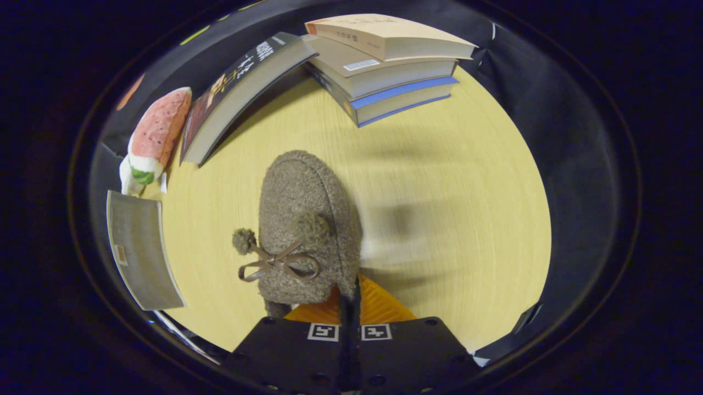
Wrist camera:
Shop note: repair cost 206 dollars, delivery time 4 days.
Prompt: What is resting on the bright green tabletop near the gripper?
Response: The tabletop is pale yellow wood, not green; a brown slipper-like item is near the gripper.

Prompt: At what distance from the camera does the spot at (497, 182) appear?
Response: It's roughly 175 mm from the lens.

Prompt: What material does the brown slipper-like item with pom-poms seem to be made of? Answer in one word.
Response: Fabric

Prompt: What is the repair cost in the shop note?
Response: 206 dollars

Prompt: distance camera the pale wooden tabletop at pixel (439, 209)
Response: 170 mm or so.

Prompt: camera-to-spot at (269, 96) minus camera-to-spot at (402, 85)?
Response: It's 69 mm deeper.

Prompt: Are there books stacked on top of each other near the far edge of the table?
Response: Yes, there is a stack of books.

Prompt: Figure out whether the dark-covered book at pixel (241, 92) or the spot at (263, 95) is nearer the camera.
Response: The closer one is the dark-covered book at pixel (241, 92).

